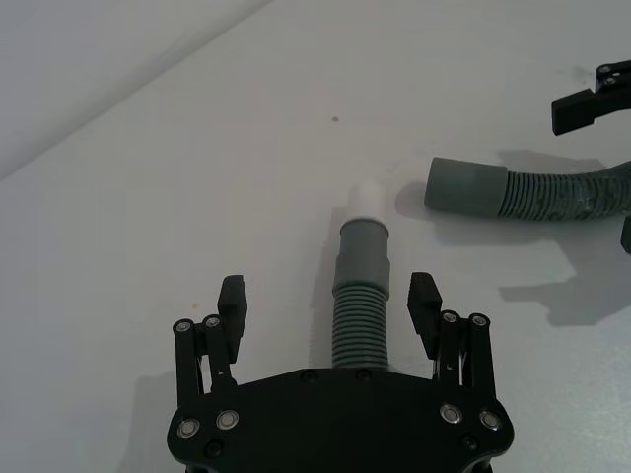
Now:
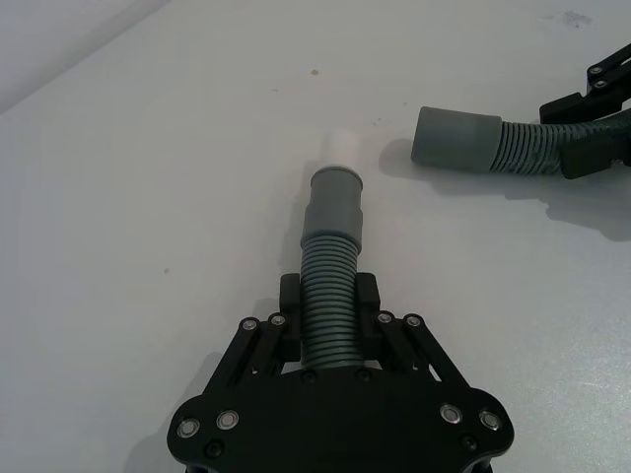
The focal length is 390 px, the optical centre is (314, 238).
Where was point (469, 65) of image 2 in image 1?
[484, 112]
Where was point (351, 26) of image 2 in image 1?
[372, 70]
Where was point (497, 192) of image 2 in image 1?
[506, 239]
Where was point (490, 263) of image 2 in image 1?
[497, 309]
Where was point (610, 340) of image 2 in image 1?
[612, 391]
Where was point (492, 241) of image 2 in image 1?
[499, 288]
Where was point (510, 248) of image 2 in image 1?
[516, 295]
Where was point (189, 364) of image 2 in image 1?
hidden
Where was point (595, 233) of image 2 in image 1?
[600, 283]
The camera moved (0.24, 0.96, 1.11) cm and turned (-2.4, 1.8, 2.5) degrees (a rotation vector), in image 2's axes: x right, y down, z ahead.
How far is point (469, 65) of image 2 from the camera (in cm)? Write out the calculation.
Match in image 1: (484, 112)
Lens distortion: small
Without the rotation = (484, 112) rotated by (2.4, -1.8, -2.5) degrees = (466, 88)
Shift in y = 88 - 65 = 23 px
Pixels from centre = 88 - 238 = -150 px
Depth = (focal length · move down - pixels from centre · move ahead) / shift = (390 · 0.96 - (-150) · 1.11) / 23 = (374.4 - (-166.5)) / 23 = 540.9 / 23 = 23.5 cm
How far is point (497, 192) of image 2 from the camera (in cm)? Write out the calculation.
Match in image 1: (506, 239)
Lens distortion: small
Without the rotation = (506, 239) rotated by (2.4, -1.8, -2.5) degrees = (491, 215)
Shift in y = 215 - 192 = 23 px
Pixels from centre = 215 - 238 = -23 px
Depth = (focal length · move down - pixels from centre · move ahead) / shift = (390 · 0.96 - (-23) · 1.11) / 23 = (374.4 - (-25.53)) / 23 = 399.93 / 23 = 17.4 cm
